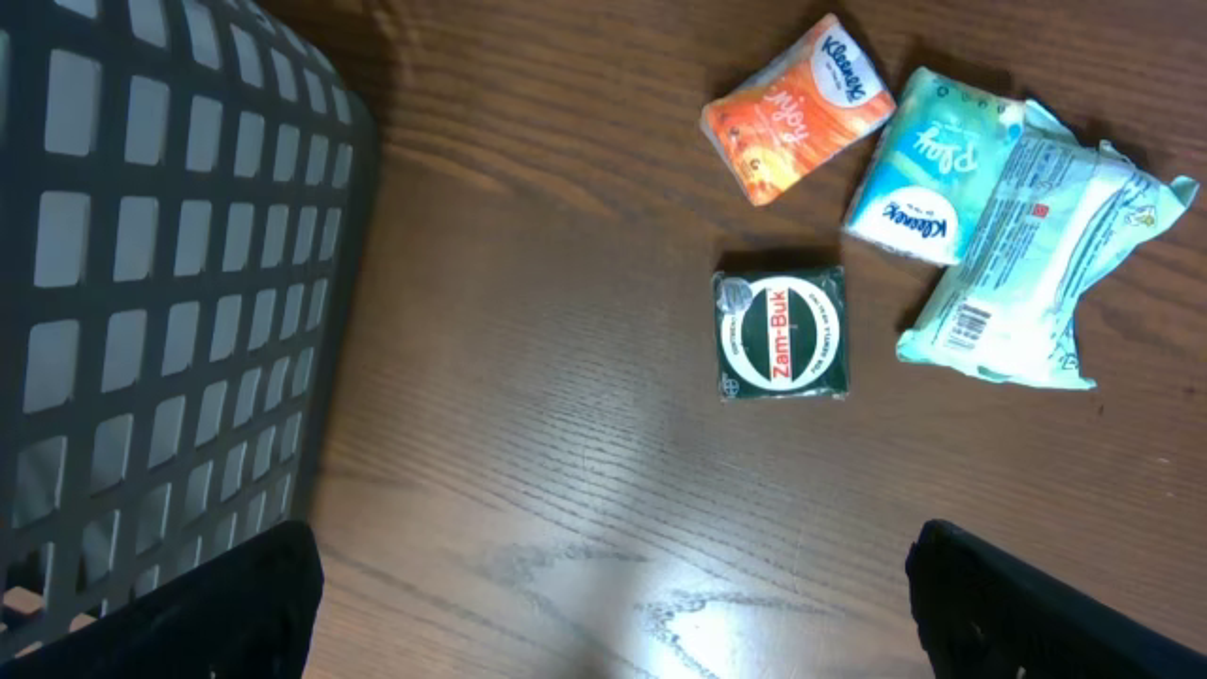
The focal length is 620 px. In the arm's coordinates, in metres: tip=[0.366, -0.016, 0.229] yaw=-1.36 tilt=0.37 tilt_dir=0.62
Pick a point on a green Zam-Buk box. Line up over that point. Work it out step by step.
Green Zam-Buk box: at (781, 310)
Going straight down, the gripper lands at: (674, 350)
Error right in the image ≈ 0.052 m
Error up in the image ≈ 0.025 m
Image right, in the arm's axes = (cos(yaw), sin(yaw)) = (cos(-1.36), sin(-1.36)) = (0.209, -0.978)
Image up, in the arm's axes = (-sin(yaw), cos(yaw)) = (0.978, 0.209)
Move = error right × image right + error up × image up = 0.052 × (0.209, -0.978) + 0.025 × (0.978, 0.209) = (0.035, -0.046) m
Target = tip + move = (0.366, -0.016) + (0.035, -0.046) = (0.401, -0.062) m
Length of the move = √(0.035² + (-0.046)²) = 0.058 m
Lined up before the move (within 0.02 m)? 0.058 ≥ 0.02, so no
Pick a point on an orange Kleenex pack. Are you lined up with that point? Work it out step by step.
Orange Kleenex pack: at (811, 104)
Going straight down, the gripper lands at: (674, 350)
Error right in the image ≈ 0.060 m
Error up in the image ≈ 0.116 m
Image right, in the arm's axes = (cos(yaw), sin(yaw)) = (cos(-1.36), sin(-1.36)) = (0.209, -0.978)
Image up, in the arm's axes = (-sin(yaw), cos(yaw)) = (0.978, 0.209)
Move = error right × image right + error up × image up = 0.060 × (0.209, -0.978) + 0.116 × (0.978, 0.209) = (0.126, -0.034) m
Target = tip + move = (0.366, -0.016) + (0.126, -0.034) = (0.492, -0.050) m
Length of the move = √(0.126² + (-0.034)²) = 0.131 m
Lined up (within 0.02 m)? 0.131 ≥ 0.02, so no
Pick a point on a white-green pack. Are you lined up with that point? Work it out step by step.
White-green pack: at (1075, 208)
Going straight down, the gripper lands at: (674, 350)
Error right in the image ≈ 0.168 m
Error up in the image ≈ 0.070 m
Image right, in the arm's axes = (cos(yaw), sin(yaw)) = (cos(-1.36), sin(-1.36)) = (0.209, -0.978)
Image up, in the arm's axes = (-sin(yaw), cos(yaw)) = (0.978, 0.209)
Move = error right × image right + error up × image up = 0.168 × (0.209, -0.978) + 0.070 × (0.978, 0.209) = (0.104, -0.150) m
Target = tip + move = (0.366, -0.016) + (0.104, -0.150) = (0.470, -0.166) m
Length of the move = √(0.104² + (-0.150)²) = 0.183 m
Lined up (within 0.02 m)? 0.183 ≥ 0.02, so no
